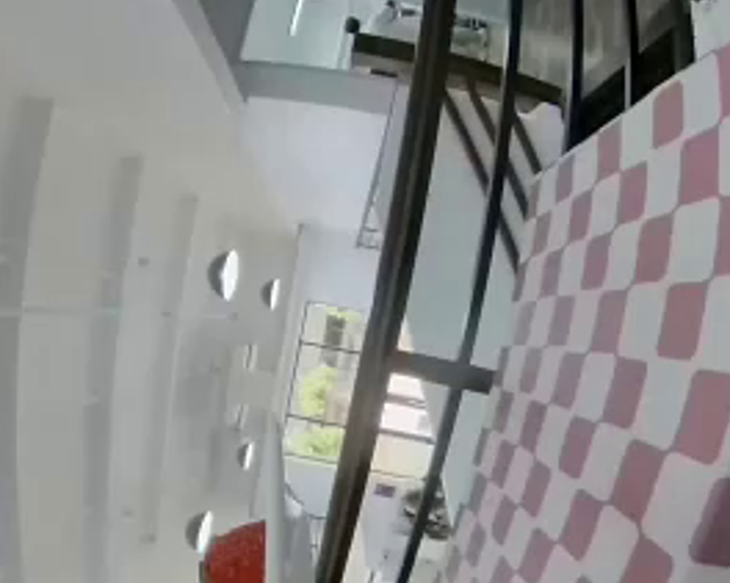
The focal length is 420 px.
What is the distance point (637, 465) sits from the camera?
40.2 centimetres

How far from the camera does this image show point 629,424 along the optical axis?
441mm

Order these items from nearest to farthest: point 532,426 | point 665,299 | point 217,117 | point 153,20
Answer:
point 665,299
point 532,426
point 153,20
point 217,117

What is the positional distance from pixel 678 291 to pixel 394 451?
6457mm

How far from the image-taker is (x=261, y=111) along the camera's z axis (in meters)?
3.565

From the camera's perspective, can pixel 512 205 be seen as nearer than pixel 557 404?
No

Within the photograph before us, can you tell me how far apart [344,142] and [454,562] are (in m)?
3.776

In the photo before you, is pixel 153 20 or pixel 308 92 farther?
pixel 308 92

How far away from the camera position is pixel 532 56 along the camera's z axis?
2.974 metres

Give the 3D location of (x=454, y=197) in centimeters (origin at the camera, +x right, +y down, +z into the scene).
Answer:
(52.3, -55.5, 251.3)

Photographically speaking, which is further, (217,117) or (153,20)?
(217,117)

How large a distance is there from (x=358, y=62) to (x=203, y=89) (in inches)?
44.47

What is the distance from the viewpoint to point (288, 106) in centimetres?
347.8

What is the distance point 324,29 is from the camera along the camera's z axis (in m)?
3.748

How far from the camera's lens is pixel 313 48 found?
3732 mm

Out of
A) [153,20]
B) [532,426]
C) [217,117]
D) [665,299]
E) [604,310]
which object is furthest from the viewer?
[217,117]

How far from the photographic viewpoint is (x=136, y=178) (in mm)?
3860

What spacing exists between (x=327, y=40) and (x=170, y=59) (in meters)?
1.749

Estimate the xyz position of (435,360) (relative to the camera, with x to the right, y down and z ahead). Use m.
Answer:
(0.164, 0.155, 0.958)

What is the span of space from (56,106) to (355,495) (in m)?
3.634

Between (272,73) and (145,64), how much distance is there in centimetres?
119.0

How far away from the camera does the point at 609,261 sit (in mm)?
573

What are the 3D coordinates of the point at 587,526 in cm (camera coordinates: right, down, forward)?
(28.6, 27.3, 44.1)
